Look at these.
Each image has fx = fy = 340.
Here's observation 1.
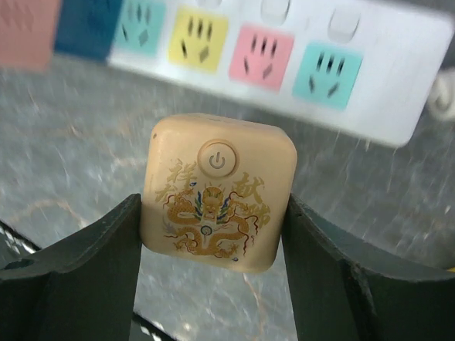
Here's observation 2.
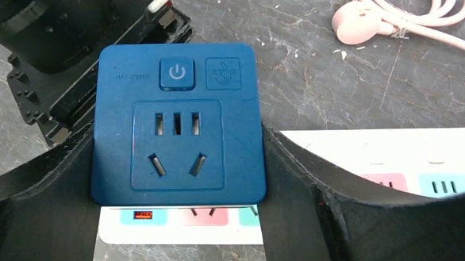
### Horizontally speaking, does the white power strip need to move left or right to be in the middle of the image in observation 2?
left

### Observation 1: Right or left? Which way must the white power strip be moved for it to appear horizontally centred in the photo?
left

